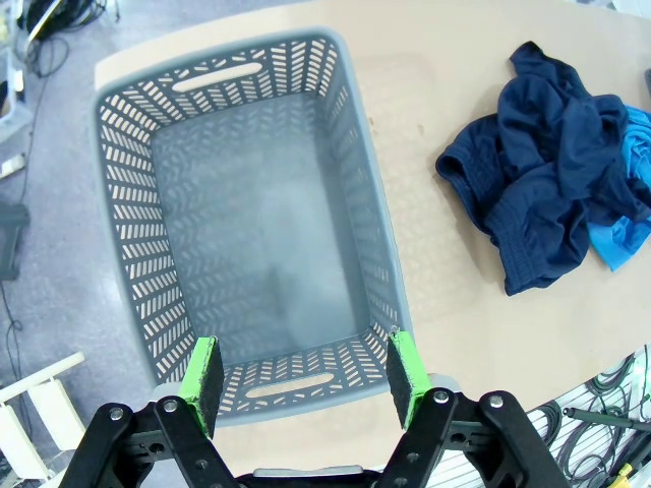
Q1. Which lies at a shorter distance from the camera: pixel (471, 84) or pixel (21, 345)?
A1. Pixel (471, 84)

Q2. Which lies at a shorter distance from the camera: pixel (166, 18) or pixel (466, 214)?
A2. Pixel (466, 214)

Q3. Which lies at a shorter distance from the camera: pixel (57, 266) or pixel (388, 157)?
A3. Pixel (388, 157)

